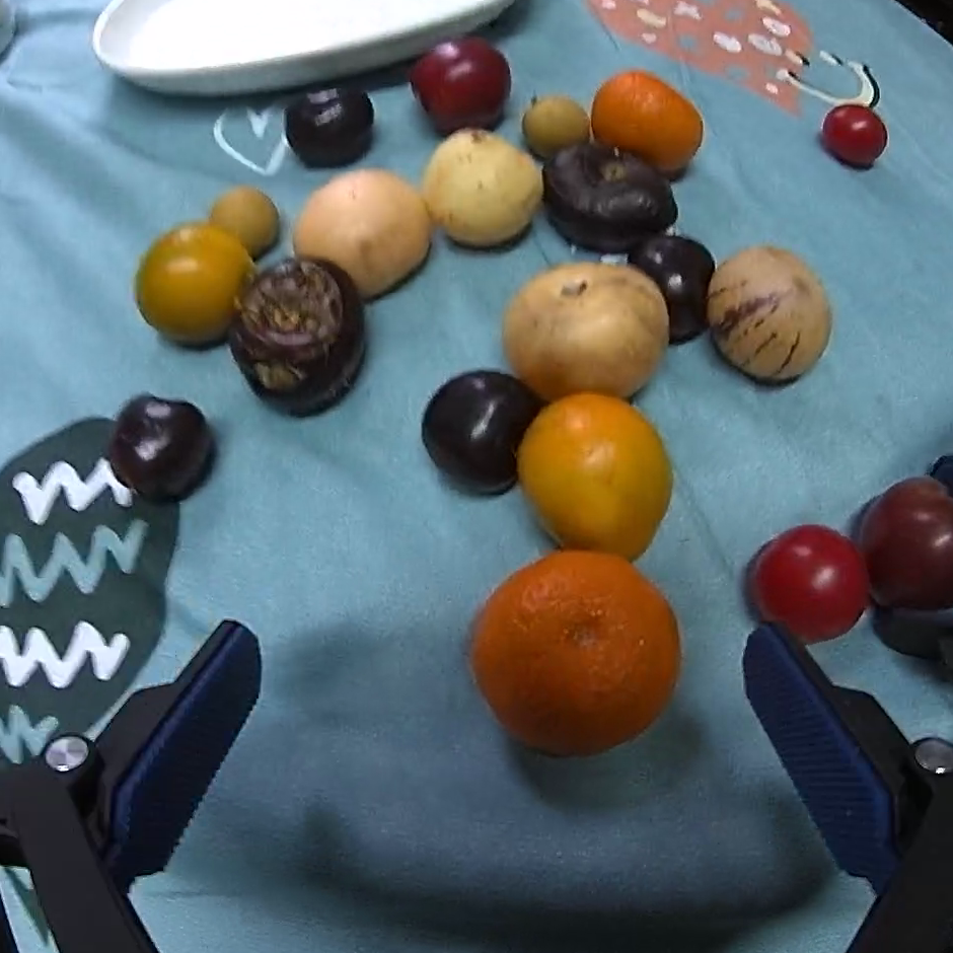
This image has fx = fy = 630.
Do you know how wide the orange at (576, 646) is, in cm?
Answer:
4.4
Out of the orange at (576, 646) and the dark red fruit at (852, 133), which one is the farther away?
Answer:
dark red fruit
